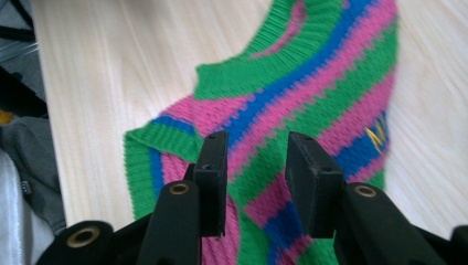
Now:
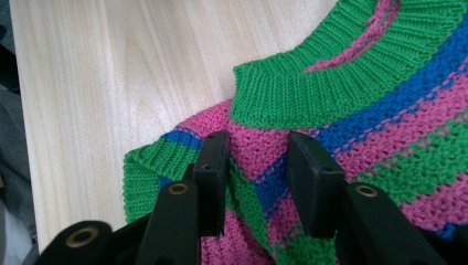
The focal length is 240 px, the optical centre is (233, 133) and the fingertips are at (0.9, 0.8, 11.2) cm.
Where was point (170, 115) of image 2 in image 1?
[156, 108]
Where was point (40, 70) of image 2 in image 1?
[61, 87]
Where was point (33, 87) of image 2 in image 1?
[56, 100]
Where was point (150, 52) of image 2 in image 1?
[140, 66]
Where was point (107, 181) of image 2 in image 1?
[113, 159]
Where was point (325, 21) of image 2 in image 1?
[260, 29]
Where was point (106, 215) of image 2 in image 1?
[113, 184]
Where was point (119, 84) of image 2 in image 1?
[119, 91]
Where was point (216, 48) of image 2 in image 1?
[187, 57]
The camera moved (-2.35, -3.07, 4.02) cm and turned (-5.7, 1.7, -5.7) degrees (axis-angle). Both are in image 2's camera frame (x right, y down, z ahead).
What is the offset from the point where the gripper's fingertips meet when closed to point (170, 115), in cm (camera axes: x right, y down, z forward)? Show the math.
In image 1: (156, 108)
Lens distortion: small
Without the rotation = (156, 108) rotated by (5.7, -1.7, 5.7) degrees = (151, 75)
Disparity in y = 75 - 115 = -40 px
Pixels from centre = 75 - 133 = -58 px
Depth = (focal length * move down - pixels from centre * move ahead) / disparity = (240 * (-3.07) - (-58) * 4.02) / (-40) = (-736.8 - (-233.16)) / (-40) = -503.64 / (-40) = 12.6 cm
Right of the camera = (x - centre x) * depth / focal length = (170 - 233) * 12.6 / 240 = -3.3 cm
Down from the camera = (y - centre y) * depth / focal length = (115 - 133) * 12.6 / 240 = -0.9 cm
Offset = (right, down, depth) - fingertips = (-3.3, -0.9, 12.6) - (0.9, 0.8, 11.2) = (-4.2, -1.7, 1.4) cm
Is that point where the fingertips would close? no
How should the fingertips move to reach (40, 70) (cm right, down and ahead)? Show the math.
In image 1: (61, 87)
Lens distortion: small
Without the rotation = (61, 87) rotated by (5.7, -1.7, 5.7) degrees = (52, 42)
Disparity in y = 42 - 70 = -28 px
Pixels from centre = 42 - 133 = -91 px
Depth = (focal length * move down - pixels from centre * move ahead) / disparity = (240 * (-3.07) - (-91) * 4.02) / (-28) = (-736.8 - (-365.82)) / (-28) = -370.98 / (-28) = 13.2 cm
Right of the camera = (x - centre x) * depth / focal length = (40 - 233) * 13.2 / 240 = -10.6 cm
Down from the camera = (y - centre y) * depth / focal length = (70 - 133) * 13.2 / 240 = -3.5 cm
Offset = (right, down, depth) - fingertips = (-10.6, -3.5, 13.2) - (0.9, 0.8, 11.2) = (-11.5, -4.3, 2.0) cm
Is that point where the fingertips would close? no
